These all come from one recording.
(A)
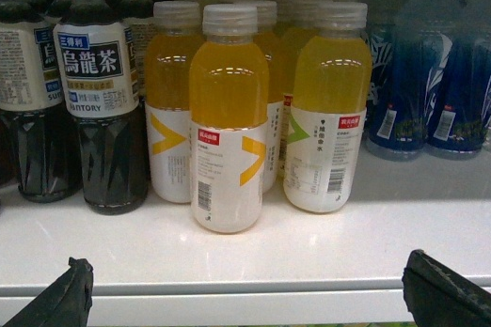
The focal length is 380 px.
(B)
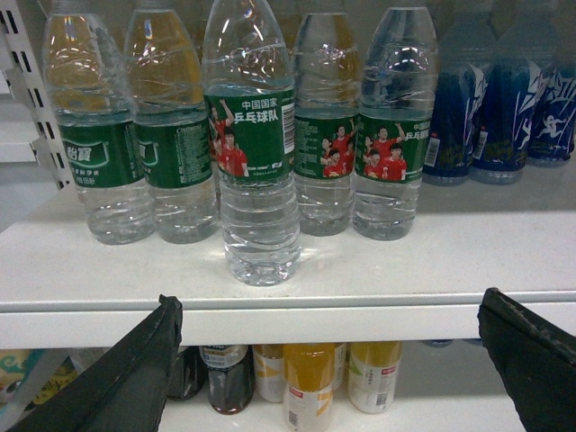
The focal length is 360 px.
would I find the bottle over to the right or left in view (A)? right
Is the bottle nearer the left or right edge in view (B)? left
